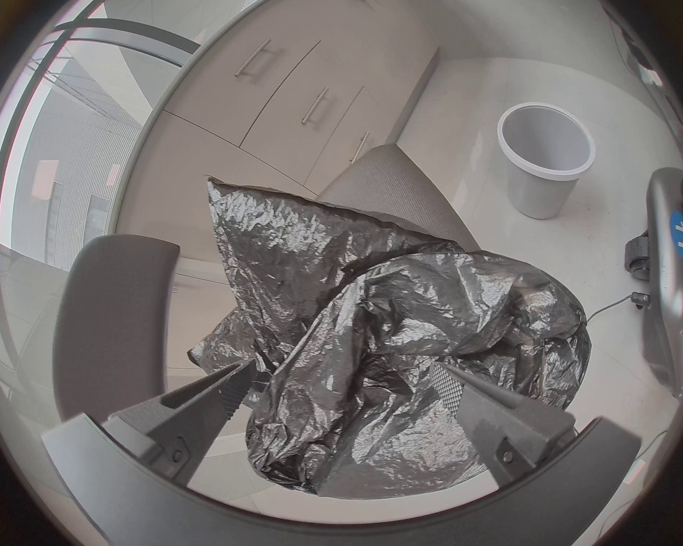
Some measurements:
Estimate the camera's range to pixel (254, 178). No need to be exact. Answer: 452 mm
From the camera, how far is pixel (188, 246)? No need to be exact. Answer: 409 mm
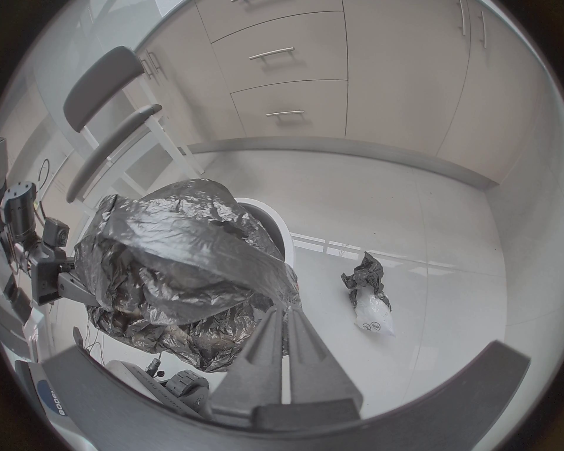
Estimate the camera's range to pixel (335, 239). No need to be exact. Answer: 448 mm
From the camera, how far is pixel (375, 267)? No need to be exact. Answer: 304 mm
